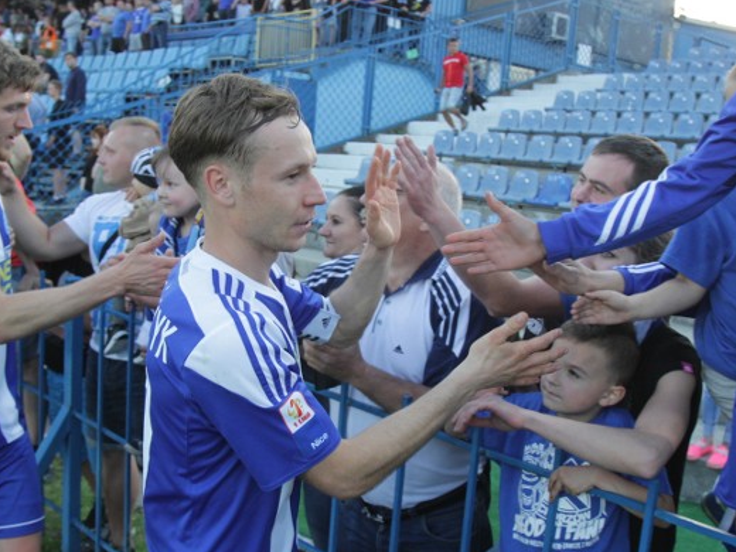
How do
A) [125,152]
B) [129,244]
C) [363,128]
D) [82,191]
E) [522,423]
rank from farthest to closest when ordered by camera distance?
[363,128] > [82,191] > [125,152] > [129,244] > [522,423]

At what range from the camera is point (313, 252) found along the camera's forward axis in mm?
9527

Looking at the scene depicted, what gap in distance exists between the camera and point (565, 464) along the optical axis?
6.00 feet

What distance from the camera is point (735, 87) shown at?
2.43 metres

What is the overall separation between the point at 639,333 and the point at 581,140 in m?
8.51

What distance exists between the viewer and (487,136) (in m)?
11.4

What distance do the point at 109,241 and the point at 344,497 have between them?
223 cm

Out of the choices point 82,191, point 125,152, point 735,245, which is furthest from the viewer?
point 82,191

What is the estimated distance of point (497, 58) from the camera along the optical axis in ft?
50.2

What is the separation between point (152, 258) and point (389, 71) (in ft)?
38.9

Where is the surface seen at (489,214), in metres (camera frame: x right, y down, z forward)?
(1.34, -0.68, 9.13)

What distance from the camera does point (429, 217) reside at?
6.96 ft

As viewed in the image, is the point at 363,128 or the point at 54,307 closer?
the point at 54,307

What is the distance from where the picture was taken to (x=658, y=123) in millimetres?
10218

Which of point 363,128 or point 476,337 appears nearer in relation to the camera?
point 476,337

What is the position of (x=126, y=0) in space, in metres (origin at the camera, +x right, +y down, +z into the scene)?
(-7.20, -8.19, 24.40)

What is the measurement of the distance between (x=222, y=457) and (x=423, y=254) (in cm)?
109

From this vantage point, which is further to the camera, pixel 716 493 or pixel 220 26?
pixel 220 26

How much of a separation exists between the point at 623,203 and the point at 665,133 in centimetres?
875

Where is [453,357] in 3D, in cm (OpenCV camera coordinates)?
(24, 23, 233)

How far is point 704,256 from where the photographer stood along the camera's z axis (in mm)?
2116

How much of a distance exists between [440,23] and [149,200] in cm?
1319

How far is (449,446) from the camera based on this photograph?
7.64 feet
